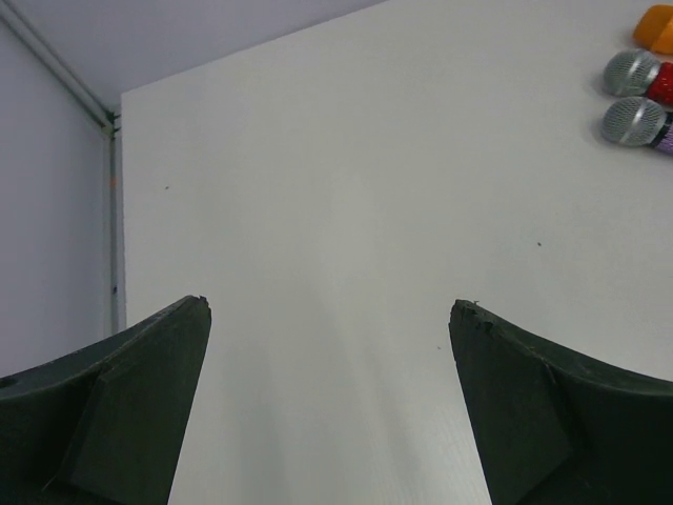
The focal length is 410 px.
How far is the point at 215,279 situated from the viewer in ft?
1.58

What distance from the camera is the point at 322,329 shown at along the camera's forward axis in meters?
0.43

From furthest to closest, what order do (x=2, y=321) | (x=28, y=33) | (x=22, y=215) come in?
(x=28, y=33), (x=22, y=215), (x=2, y=321)

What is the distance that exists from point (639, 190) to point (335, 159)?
1.123ft

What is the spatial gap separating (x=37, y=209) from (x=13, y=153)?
0.224 feet

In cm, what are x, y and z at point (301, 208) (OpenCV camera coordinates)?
(-4.4, -5.6, 50.3)

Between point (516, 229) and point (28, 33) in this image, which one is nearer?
point (516, 229)

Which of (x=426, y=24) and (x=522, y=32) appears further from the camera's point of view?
(x=426, y=24)

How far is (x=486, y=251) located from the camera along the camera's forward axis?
440 mm

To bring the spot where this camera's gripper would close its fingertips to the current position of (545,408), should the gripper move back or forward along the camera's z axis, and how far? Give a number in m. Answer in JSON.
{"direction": "back", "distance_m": 0.067}

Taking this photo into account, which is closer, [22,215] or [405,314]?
[405,314]

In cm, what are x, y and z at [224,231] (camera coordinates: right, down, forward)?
(-13.9, -2.8, 50.8)

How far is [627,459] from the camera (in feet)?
0.20

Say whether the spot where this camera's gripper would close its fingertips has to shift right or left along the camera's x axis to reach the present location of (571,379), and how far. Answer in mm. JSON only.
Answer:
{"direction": "right", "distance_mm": 46}

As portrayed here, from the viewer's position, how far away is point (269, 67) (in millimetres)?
622

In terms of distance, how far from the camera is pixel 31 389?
6.5 cm

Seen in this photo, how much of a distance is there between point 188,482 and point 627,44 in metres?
0.72

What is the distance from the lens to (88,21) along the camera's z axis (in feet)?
1.83

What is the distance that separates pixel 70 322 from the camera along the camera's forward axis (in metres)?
0.48

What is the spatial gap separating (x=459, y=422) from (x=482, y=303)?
0.12m

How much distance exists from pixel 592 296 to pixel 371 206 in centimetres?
24.7

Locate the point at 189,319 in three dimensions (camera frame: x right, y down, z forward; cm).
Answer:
(-4.6, 2.0, 12.8)

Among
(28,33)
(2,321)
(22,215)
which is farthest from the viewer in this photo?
(28,33)

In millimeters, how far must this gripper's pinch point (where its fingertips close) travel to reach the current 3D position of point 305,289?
310

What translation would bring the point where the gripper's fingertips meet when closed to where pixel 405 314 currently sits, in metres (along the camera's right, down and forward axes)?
(0.073, 0.043, 0.277)

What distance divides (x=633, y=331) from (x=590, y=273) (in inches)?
2.57

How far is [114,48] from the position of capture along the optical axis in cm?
59.7
